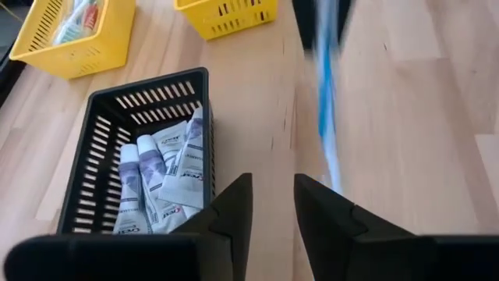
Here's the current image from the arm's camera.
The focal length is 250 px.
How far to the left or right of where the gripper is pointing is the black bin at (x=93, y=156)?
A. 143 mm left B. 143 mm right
A
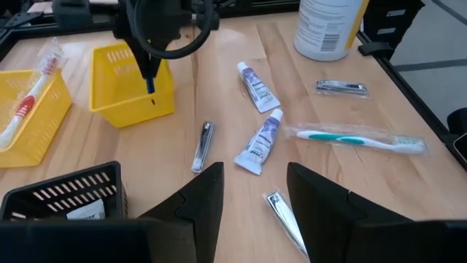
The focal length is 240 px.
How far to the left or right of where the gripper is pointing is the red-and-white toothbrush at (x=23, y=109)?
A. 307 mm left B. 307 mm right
A
